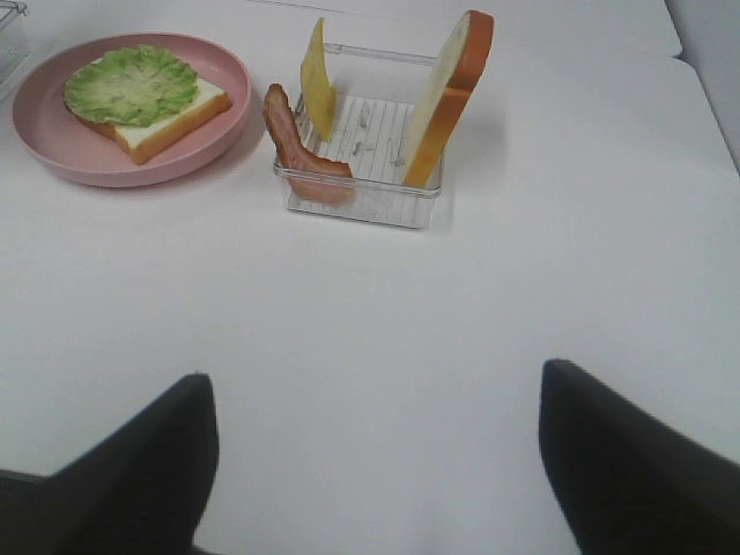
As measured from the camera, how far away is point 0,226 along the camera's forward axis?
1.485 feet

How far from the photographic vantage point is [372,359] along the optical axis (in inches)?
15.54

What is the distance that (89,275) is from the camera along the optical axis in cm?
42.8

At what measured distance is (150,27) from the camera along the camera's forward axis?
0.645 meters

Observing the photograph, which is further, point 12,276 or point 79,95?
point 79,95

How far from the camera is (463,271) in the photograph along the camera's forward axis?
1.474 ft

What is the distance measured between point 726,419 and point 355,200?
29.7cm

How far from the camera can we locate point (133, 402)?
0.366 meters

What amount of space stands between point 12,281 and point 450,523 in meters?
0.343

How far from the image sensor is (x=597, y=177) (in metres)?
0.529

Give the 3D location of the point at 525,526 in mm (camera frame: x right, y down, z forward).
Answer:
(88, 153, 331)

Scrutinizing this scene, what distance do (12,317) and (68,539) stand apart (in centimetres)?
39.8

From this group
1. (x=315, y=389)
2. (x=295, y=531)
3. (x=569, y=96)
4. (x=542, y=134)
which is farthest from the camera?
(x=569, y=96)

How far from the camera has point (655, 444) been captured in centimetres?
8.4

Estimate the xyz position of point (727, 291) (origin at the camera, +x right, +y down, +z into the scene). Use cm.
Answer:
(27.7, 2.8, 45.1)

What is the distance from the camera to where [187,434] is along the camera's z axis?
0.101 m

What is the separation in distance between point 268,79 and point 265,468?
40.2 cm

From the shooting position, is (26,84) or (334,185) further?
(26,84)

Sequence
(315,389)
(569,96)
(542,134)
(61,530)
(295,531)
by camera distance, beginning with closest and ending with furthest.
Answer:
(61,530)
(295,531)
(315,389)
(542,134)
(569,96)

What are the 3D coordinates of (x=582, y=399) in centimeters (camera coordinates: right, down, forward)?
(3.6, 2.5, 10.0)

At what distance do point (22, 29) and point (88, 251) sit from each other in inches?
13.21

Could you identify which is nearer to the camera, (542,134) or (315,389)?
(315,389)

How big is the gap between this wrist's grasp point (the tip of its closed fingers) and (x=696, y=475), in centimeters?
6.2

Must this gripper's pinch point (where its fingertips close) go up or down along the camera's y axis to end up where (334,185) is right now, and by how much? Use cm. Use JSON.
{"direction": "up", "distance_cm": 8.6}

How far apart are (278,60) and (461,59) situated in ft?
0.888

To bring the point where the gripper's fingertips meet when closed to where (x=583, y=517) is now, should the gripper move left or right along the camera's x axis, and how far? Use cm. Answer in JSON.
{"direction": "right", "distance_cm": 3.7}

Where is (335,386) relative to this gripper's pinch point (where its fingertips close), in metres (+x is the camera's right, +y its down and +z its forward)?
(-0.022, 0.054, 0.260)
